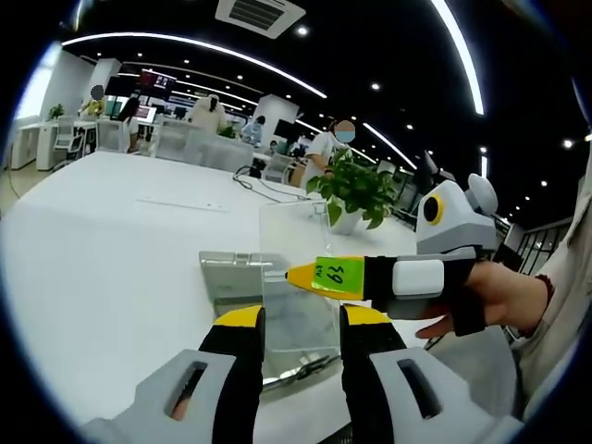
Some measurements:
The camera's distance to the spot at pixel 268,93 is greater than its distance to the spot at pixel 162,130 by three hundred fifty-three centimetres.
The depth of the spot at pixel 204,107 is one hundred seventy-nine centimetres.
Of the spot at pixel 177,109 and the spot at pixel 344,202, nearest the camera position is the spot at pixel 344,202.
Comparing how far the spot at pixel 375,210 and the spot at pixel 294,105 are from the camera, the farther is the spot at pixel 294,105.
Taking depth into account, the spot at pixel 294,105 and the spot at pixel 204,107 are four hundred five centimetres apart.
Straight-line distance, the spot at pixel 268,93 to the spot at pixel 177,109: two hundred seventy-five centimetres.
